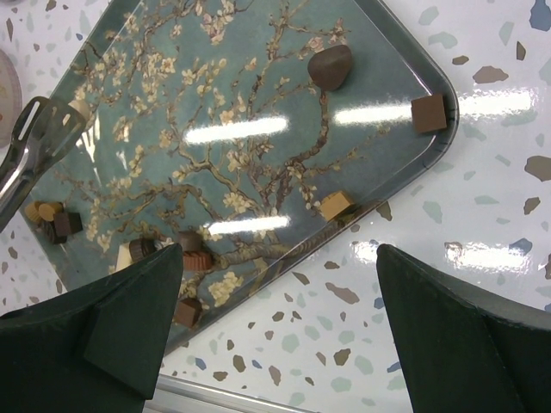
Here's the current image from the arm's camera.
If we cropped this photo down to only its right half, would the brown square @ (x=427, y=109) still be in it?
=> Yes.
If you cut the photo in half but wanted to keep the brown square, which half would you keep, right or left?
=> Right.
